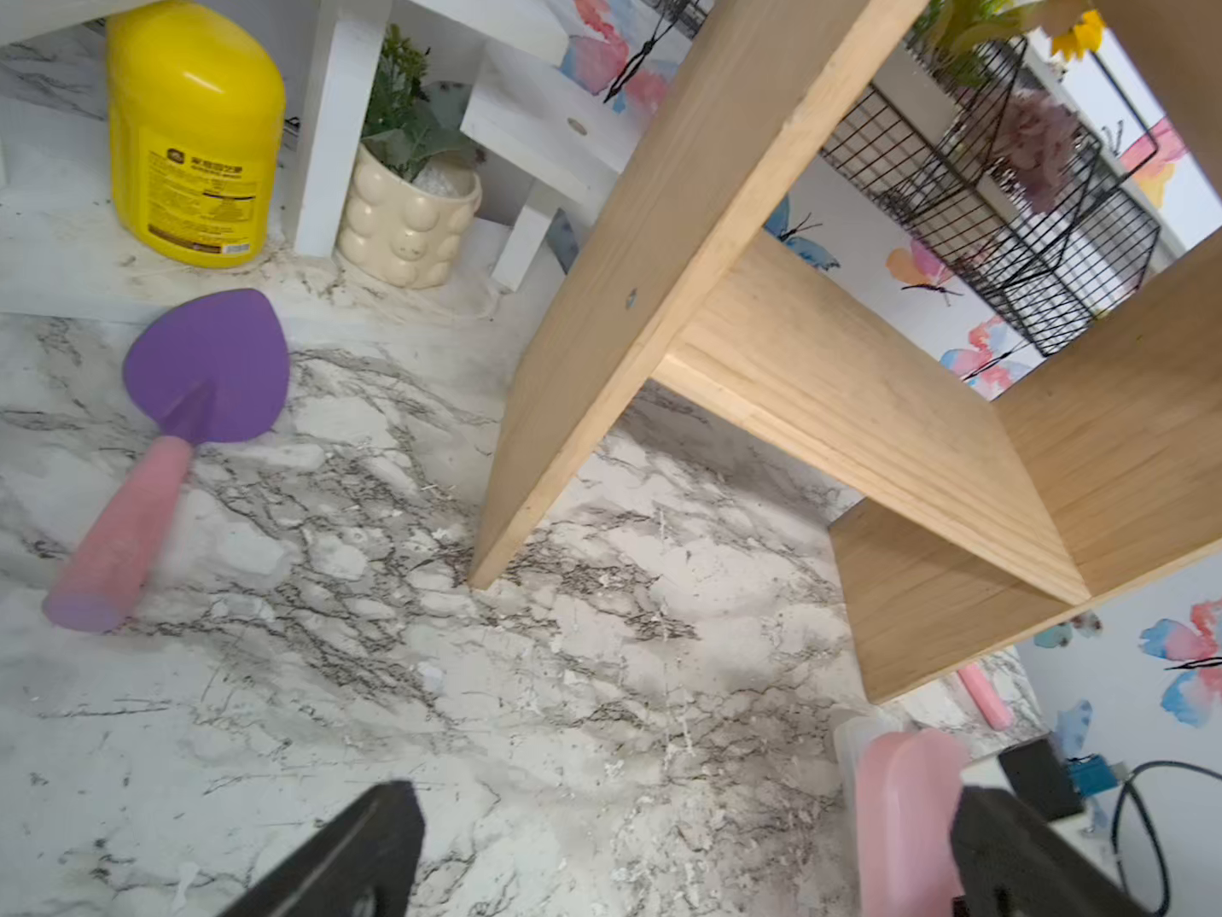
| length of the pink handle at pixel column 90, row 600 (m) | 0.100 |
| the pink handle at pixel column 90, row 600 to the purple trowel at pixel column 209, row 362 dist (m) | 0.152 |
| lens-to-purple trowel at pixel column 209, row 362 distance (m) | 0.330 |
